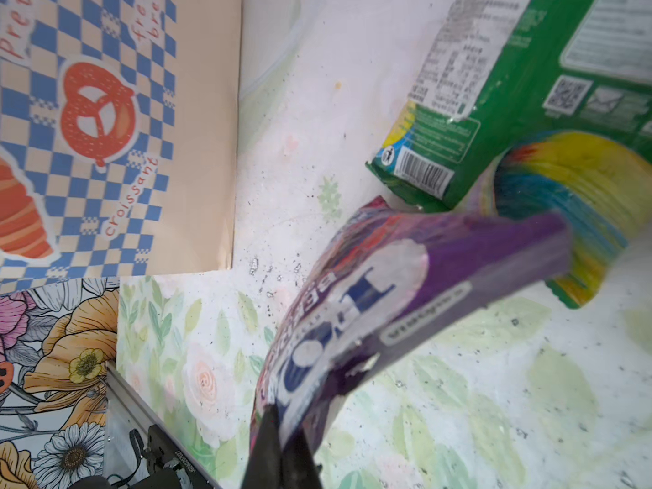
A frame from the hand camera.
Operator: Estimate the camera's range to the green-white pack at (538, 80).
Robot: approximately 5.8 in
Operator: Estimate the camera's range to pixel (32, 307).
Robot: approximately 17.5 in
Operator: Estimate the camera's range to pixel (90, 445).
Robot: approximately 21.0 in
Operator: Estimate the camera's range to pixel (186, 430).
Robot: approximately 14.7 in
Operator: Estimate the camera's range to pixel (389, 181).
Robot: approximately 8.2 in
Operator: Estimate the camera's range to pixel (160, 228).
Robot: approximately 9.2 in
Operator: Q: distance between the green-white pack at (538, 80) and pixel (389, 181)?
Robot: approximately 3.3 in
